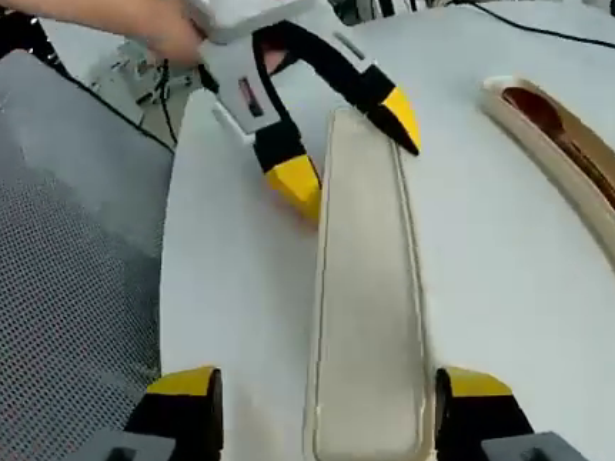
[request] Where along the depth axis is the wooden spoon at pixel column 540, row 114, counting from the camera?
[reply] 163 mm
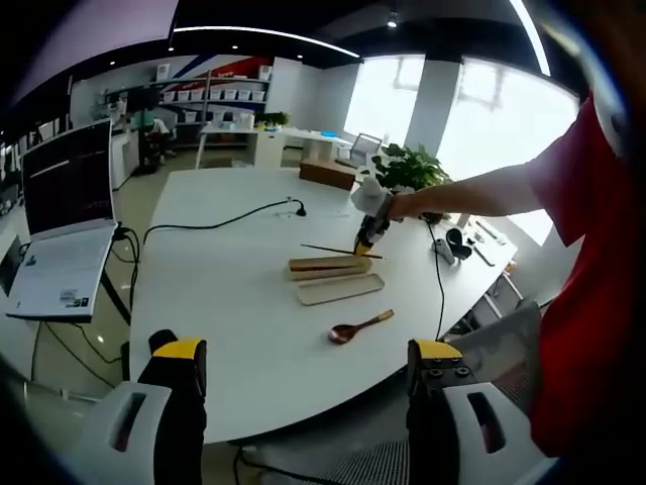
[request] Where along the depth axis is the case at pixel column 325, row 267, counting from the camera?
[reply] 543 mm
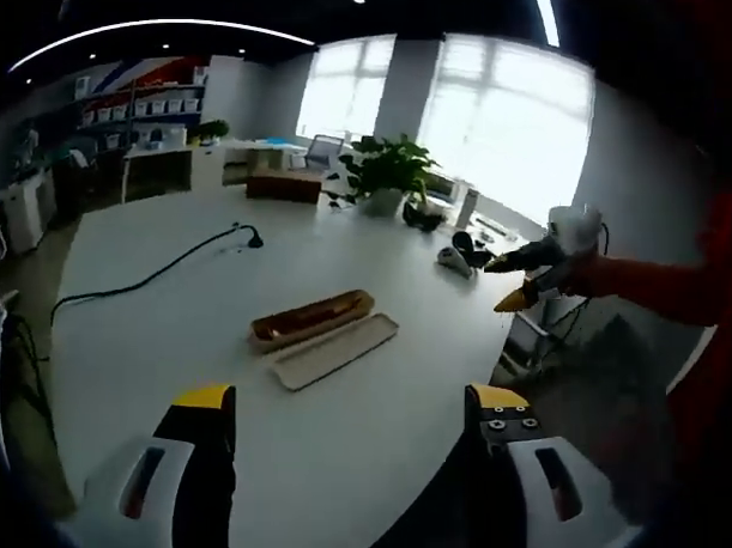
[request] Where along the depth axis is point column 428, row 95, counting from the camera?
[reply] 2235 mm
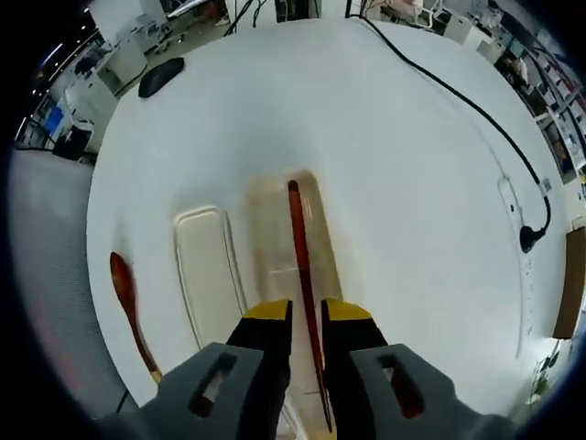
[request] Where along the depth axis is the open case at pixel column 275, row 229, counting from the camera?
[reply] 142 mm
